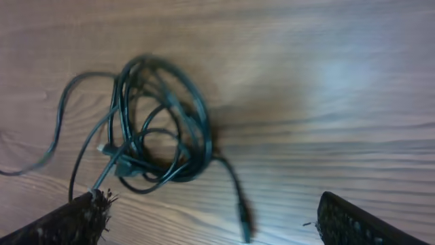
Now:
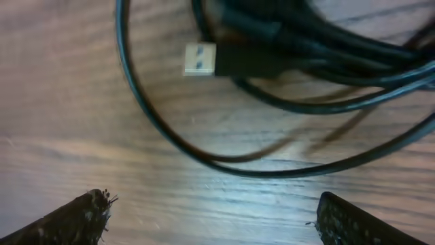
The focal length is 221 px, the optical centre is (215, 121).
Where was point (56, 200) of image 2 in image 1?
out of view
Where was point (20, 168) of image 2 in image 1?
[165, 225]
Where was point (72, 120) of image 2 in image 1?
[212, 204]
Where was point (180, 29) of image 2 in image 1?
[290, 175]
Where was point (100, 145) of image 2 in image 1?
[225, 222]
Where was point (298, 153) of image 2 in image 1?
out of view
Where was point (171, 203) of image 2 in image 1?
out of view
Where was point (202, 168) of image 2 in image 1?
out of view
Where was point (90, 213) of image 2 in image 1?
on the gripper
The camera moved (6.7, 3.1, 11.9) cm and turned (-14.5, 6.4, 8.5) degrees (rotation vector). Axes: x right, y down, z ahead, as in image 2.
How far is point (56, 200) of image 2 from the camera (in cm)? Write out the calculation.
In image 1: out of view, so can't triangulate
Depth ≈ 16.6 cm
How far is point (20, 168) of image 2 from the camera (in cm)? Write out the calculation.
In image 1: (165, 225)
Lens distortion: small
With the camera's turn undone = (165, 225) rotated by (14.5, -6.4, -8.5) degrees = (155, 172)
Disparity in x = 155 - 20 = 135 px
Pixels from centre = 155 - 215 = -60 px
Depth = (focal length × move right - pixels from centre × move ahead) / disparity = (221 × 6.7 - (-60) × 11.9) / 135 = (1480.7 - (-714)) / 135 = 2194.7 / 135 = 16.3 cm
